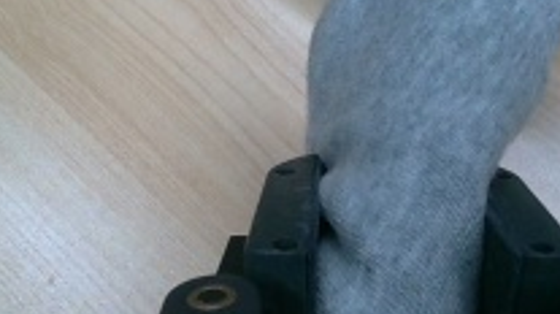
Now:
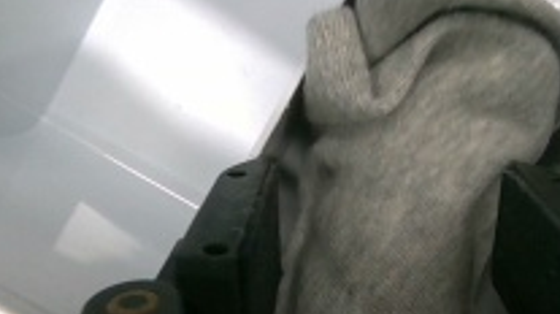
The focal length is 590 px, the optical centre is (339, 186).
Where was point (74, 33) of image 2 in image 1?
out of view
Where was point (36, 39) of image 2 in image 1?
out of view
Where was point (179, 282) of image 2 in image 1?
on the gripper
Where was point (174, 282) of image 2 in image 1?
on the gripper
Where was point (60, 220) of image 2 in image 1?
out of view
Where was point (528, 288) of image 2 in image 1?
on the gripper
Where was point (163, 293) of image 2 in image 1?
on the gripper
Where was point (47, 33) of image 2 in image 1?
out of view
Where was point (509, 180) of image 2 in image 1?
on the gripper
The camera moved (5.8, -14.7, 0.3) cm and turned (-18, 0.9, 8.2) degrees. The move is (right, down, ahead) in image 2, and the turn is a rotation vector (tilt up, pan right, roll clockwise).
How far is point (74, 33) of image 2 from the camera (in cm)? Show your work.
Match in image 1: out of view, so can't triangulate
Depth by eye ≈ 14.9 cm
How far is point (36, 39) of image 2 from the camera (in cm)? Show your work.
Match in image 1: out of view, so can't triangulate
Depth by eye ≈ 13.5 cm
